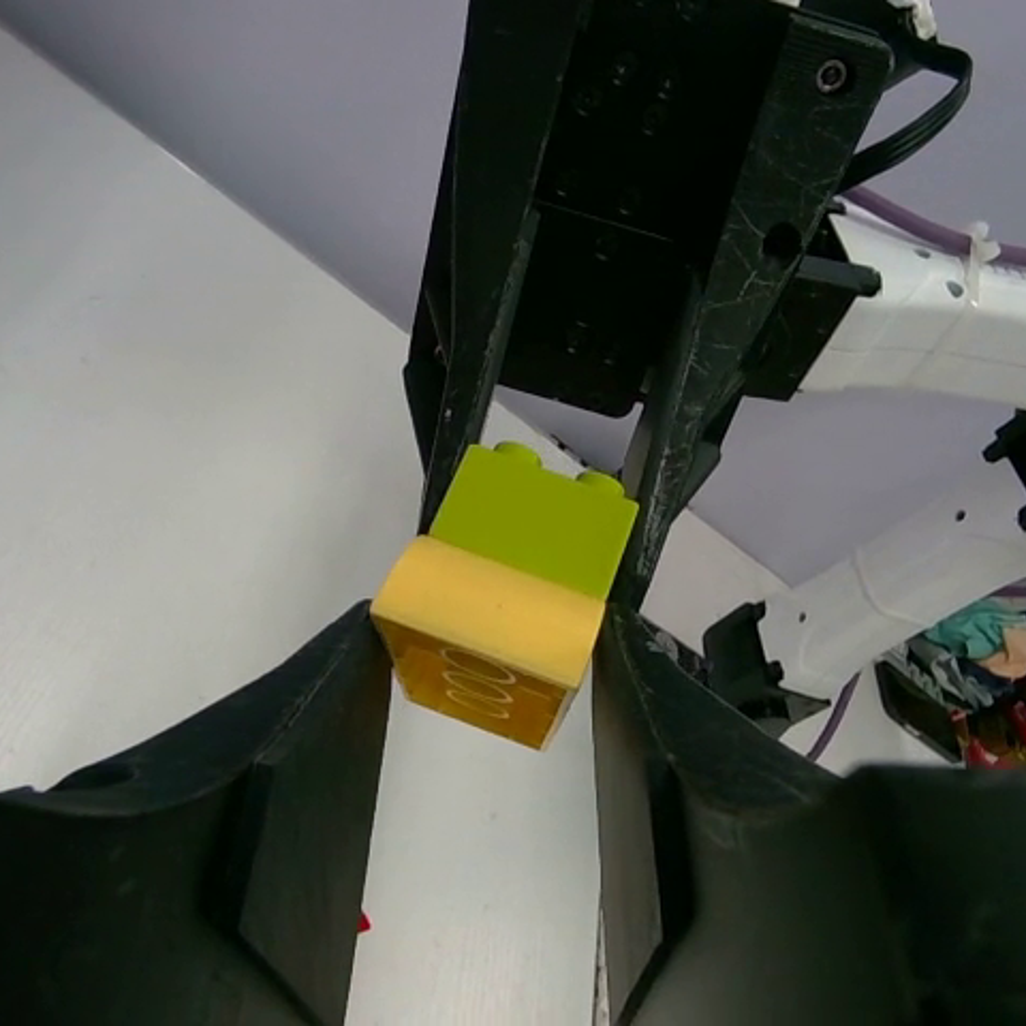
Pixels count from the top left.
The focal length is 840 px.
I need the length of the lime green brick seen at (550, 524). About 2.9 cm
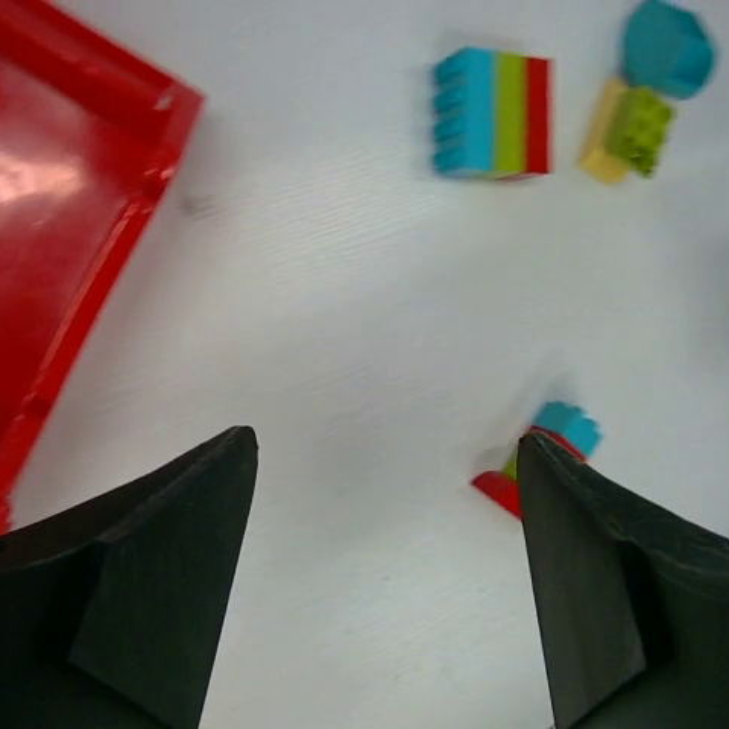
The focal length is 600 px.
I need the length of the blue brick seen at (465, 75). About 6.4 cm
